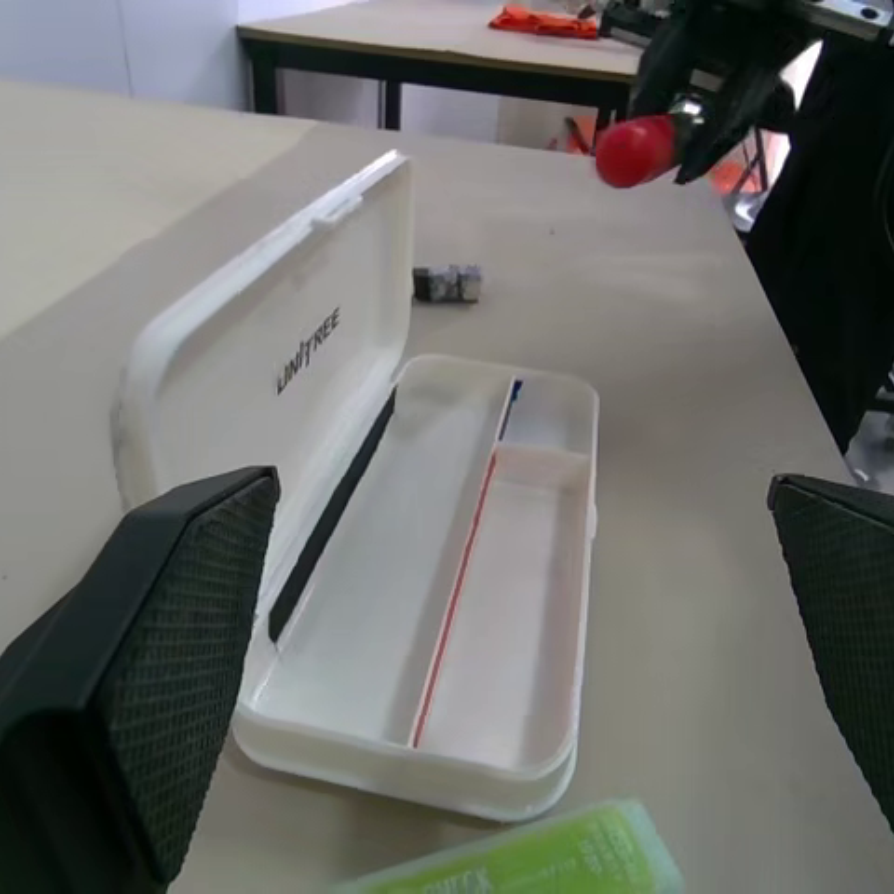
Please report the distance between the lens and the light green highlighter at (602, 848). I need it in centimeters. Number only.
15
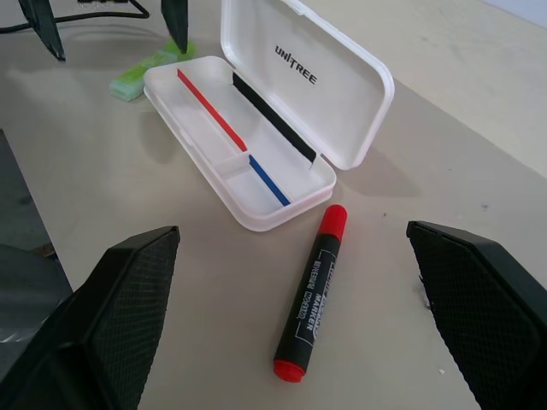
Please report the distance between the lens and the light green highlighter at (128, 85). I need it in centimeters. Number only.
31
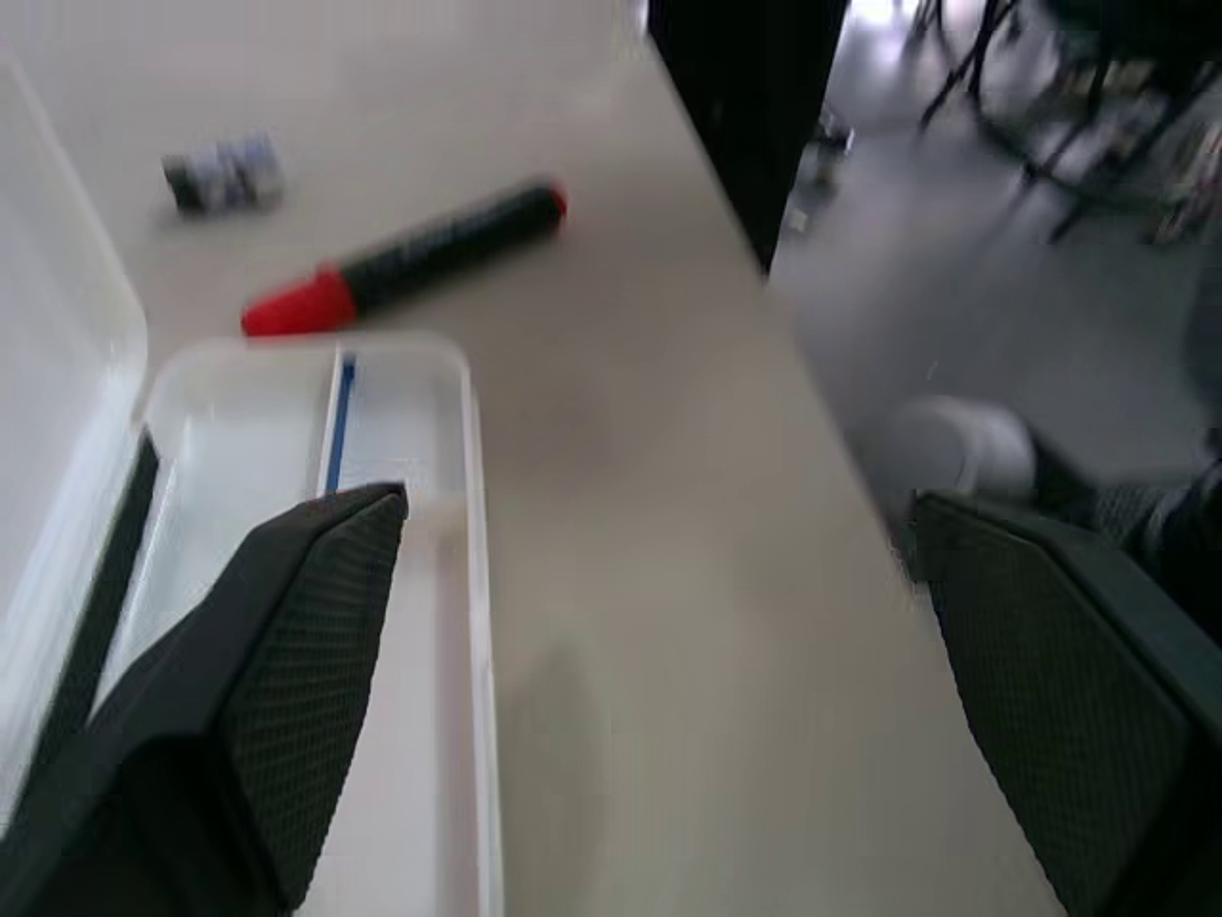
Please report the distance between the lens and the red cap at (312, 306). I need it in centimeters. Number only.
24
